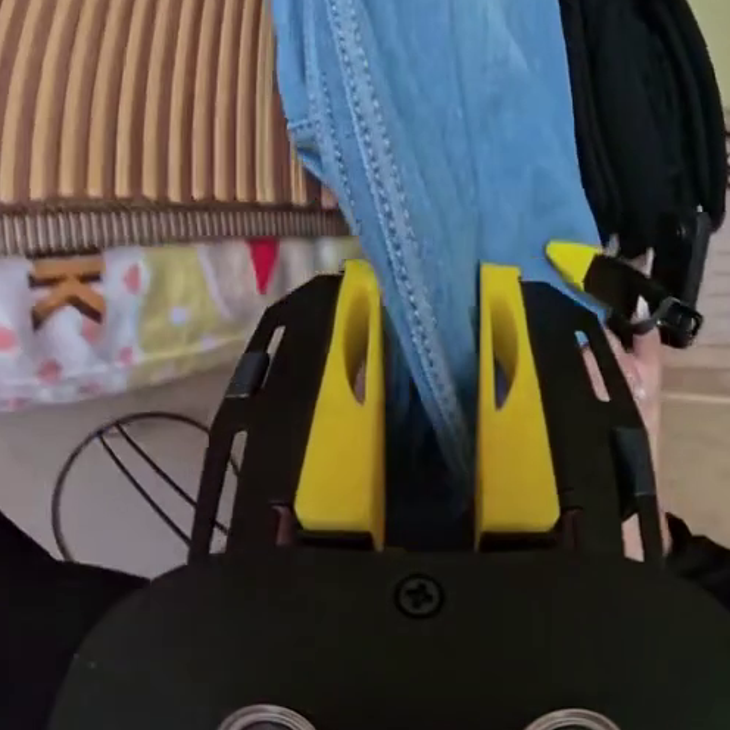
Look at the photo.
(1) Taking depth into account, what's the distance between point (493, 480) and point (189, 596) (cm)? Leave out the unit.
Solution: 5.3
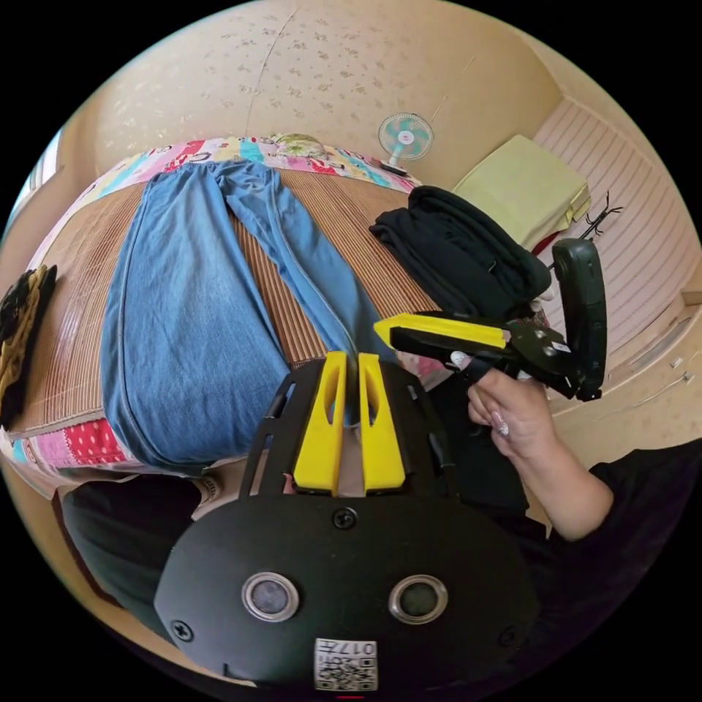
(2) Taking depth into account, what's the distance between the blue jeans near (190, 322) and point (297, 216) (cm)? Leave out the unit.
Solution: 32.4
